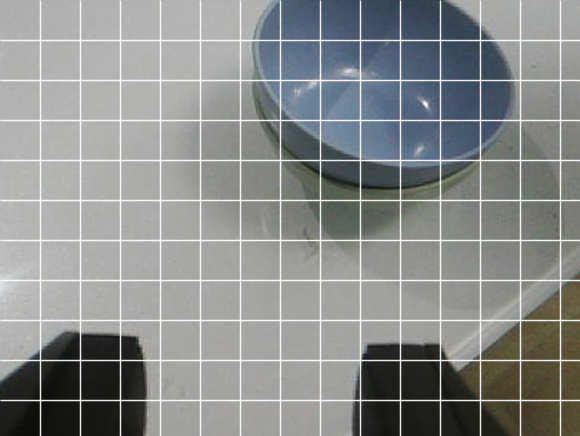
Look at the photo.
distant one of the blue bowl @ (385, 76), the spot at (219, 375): the blue bowl @ (385, 76)
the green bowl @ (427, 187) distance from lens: 337 mm
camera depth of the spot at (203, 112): 430 mm
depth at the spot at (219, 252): 385 mm
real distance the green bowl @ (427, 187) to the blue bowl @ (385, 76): 103 mm
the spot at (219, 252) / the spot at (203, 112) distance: 96 mm
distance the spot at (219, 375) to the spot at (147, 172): 130 mm
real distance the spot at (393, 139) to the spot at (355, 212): 46 mm
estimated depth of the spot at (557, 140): 422 mm
